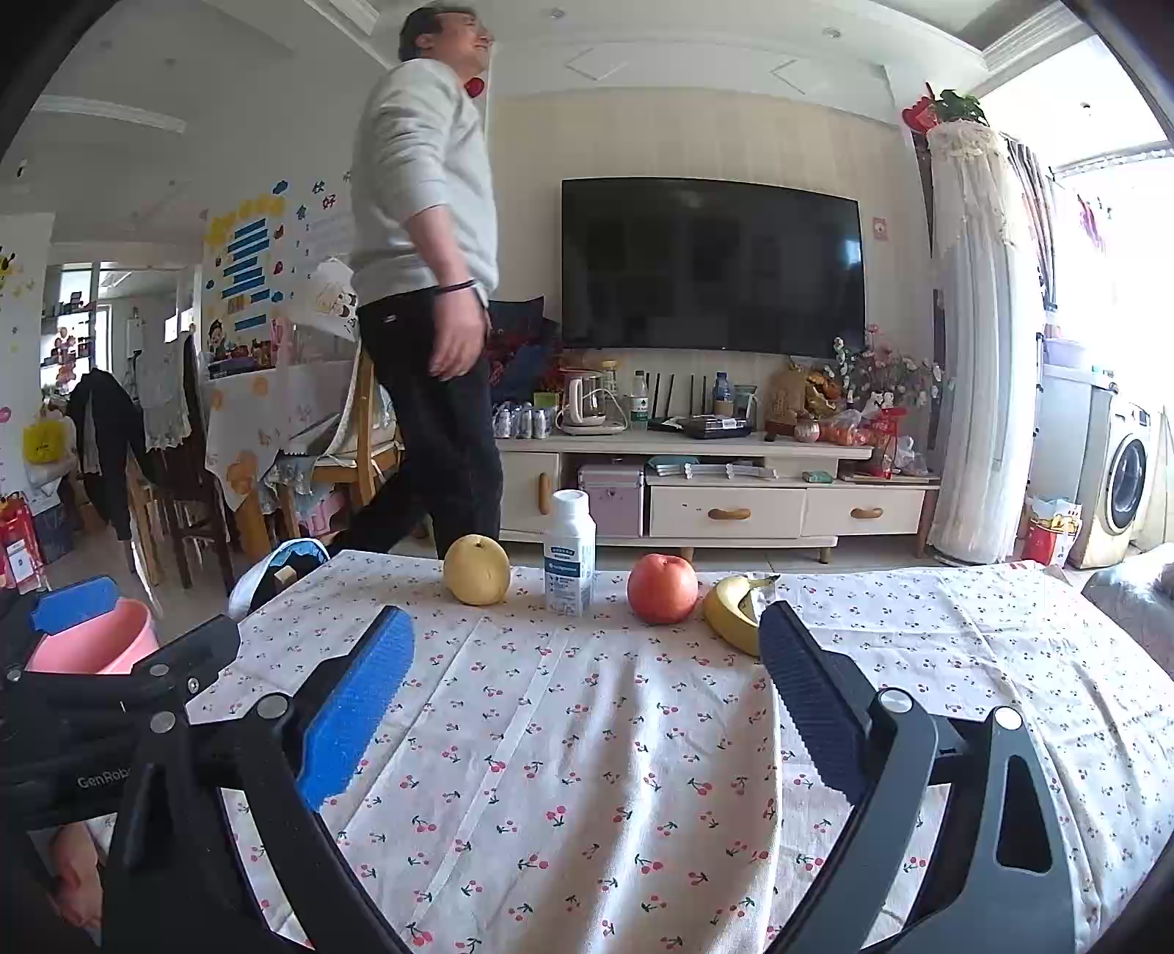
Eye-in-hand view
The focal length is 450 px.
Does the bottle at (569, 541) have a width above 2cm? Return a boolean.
true

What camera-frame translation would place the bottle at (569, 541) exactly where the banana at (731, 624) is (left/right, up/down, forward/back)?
right: 16.3cm / down: 8.0cm / back: 4.4cm

